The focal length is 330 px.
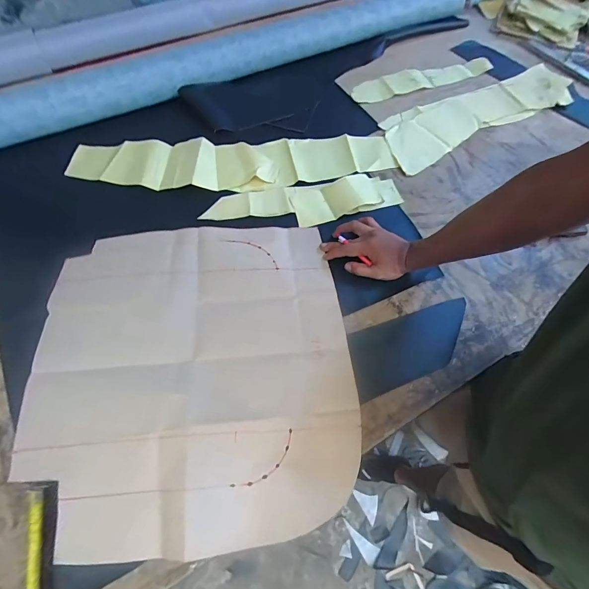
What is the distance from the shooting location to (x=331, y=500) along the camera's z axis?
1.463 feet

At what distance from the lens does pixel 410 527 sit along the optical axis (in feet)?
3.803

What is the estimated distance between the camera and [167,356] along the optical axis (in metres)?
0.526

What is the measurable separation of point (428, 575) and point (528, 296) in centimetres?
105.7

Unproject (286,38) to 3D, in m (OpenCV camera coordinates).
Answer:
(-0.021, -0.695, 0.900)

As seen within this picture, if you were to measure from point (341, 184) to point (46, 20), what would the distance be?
97.4cm

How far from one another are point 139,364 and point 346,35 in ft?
3.287

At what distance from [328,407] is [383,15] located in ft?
3.434

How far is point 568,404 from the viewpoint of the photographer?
265mm

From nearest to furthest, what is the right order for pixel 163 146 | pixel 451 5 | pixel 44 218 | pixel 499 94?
pixel 44 218 → pixel 163 146 → pixel 499 94 → pixel 451 5

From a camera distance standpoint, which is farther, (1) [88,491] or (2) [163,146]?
(2) [163,146]

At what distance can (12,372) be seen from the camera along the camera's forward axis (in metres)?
0.528

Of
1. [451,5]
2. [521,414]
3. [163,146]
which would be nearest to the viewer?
[521,414]

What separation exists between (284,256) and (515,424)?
0.431 meters

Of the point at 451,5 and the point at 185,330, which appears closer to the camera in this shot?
the point at 185,330

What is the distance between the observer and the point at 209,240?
62.5 cm

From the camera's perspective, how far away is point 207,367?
52.1cm

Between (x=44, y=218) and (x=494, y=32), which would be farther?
(x=494, y=32)

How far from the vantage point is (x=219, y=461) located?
1.499 feet

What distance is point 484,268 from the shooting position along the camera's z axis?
2.072 ft

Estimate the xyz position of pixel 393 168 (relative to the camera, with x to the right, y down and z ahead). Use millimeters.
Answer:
(224, -285, 748)

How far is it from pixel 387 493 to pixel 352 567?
0.846ft

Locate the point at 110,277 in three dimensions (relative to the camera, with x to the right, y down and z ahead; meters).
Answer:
(-0.328, -0.030, 0.591)
